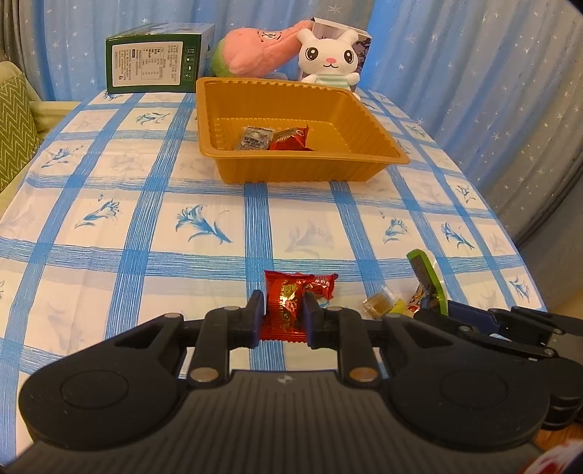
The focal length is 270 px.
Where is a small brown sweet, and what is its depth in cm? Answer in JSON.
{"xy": [377, 306], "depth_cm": 23.5}
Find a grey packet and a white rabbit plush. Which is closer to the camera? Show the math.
Grey packet: at (253, 139), depth: about 35.0 cm
White rabbit plush: at (329, 60), depth: about 45.2 cm
Compare the depths: 35.0 < 45.2
Closer to the camera: grey packet
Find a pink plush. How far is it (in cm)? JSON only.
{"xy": [255, 50], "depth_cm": 47.8}
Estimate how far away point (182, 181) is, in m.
0.306
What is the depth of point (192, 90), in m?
0.472
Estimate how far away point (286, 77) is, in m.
0.633
